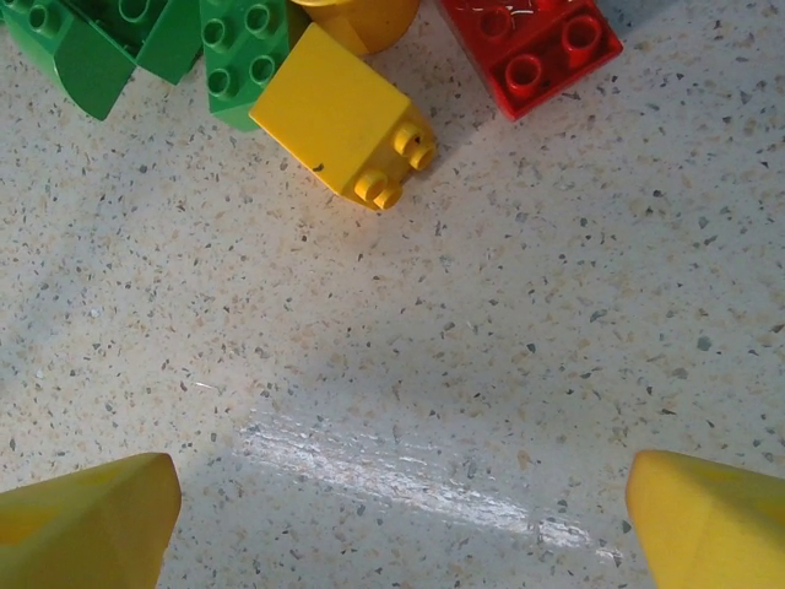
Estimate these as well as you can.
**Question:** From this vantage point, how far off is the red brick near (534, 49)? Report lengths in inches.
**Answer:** ~5.1 inches

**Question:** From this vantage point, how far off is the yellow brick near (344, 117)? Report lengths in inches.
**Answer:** ~5.1 inches

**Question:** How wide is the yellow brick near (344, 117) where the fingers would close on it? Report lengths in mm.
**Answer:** ~31 millimeters

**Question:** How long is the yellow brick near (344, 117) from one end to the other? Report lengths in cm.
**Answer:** ~4.8 centimeters

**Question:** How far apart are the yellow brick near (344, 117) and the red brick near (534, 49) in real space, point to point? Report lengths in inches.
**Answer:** ~2.1 inches

